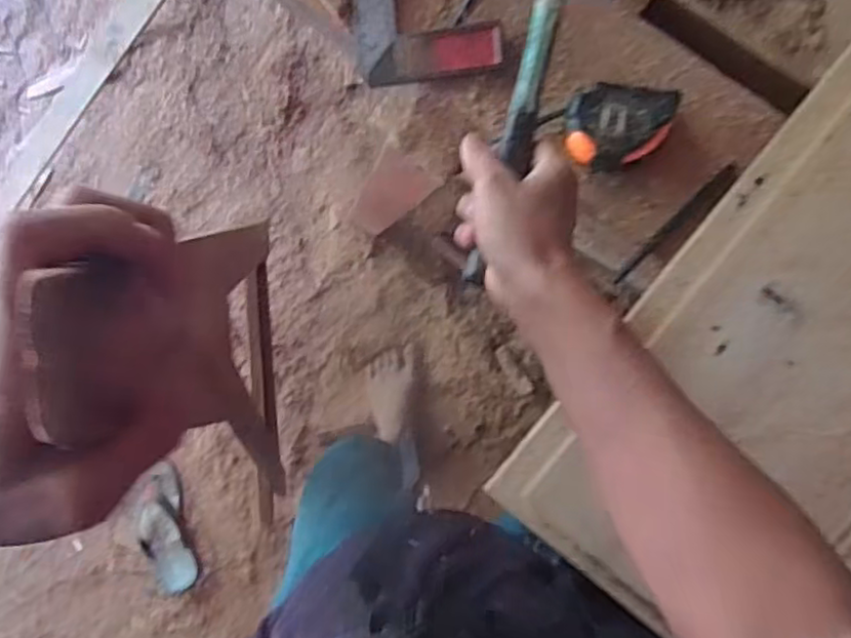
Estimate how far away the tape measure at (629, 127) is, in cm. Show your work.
Edge pixels: (563, 113), (677, 113)
Real size ≈ 9.4 cm
Apparent size = 677 - 563 = 114 px
Focal length ≈ 690 px
Depth = focal length · real size / apparent size = 690 · 9.4 / 114 = 56.9 cm
